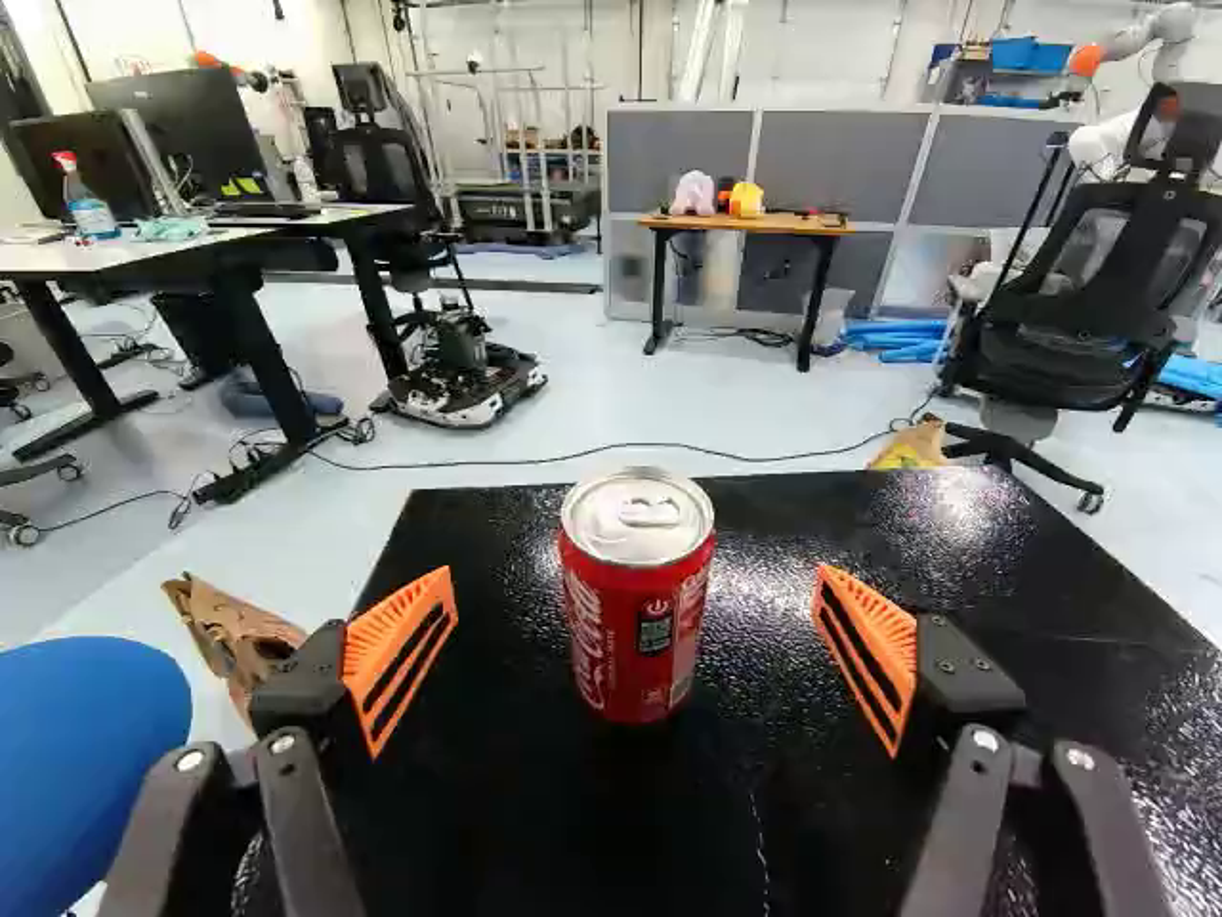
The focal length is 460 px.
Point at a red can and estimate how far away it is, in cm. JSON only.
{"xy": [638, 524], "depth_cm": 16.2}
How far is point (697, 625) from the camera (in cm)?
18.2
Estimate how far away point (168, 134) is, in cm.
138.9
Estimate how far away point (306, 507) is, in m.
1.527
